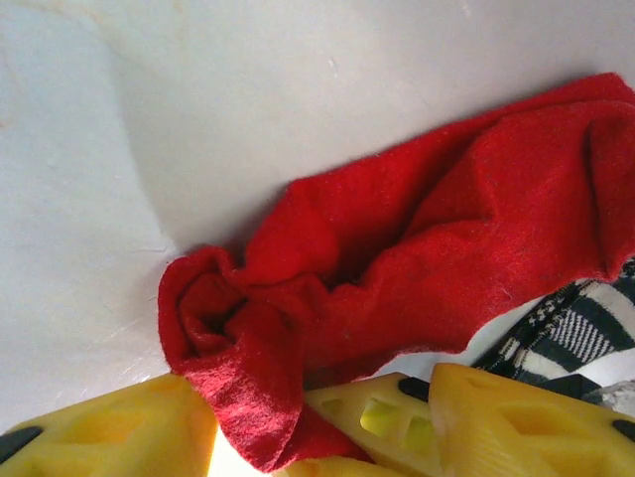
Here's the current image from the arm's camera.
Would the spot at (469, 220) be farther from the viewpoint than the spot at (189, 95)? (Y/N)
Y
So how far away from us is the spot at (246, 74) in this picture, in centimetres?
7.2
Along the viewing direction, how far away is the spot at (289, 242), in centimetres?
9.2
